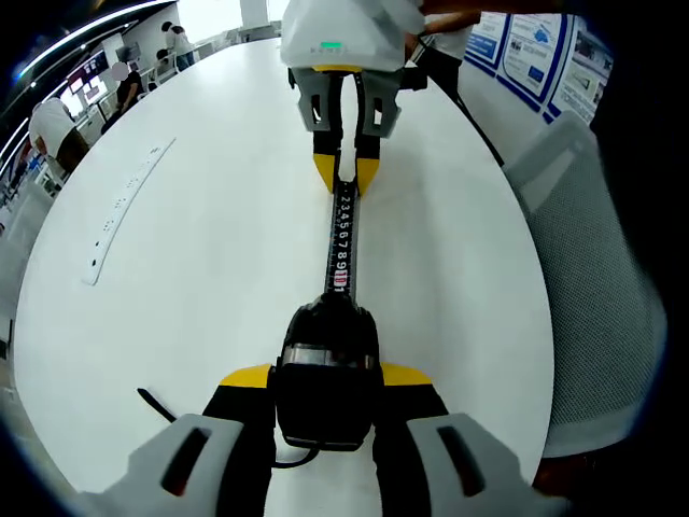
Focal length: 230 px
Give me the depth of pixel x=281, y=194. I'd estimate 22.7 centimetres.
How far does pixel x=482, y=423 lie from the point of view of this shot? Approximately 12.9 centimetres.
From where the camera sits, does pixel x=186, y=242 lie nearer than pixel x=431, y=108? True or false? true
Say the depth of pixel x=223, y=298. It's 17.4 centimetres away.
the depth at pixel x=355, y=452? Depth: 12.4 centimetres.
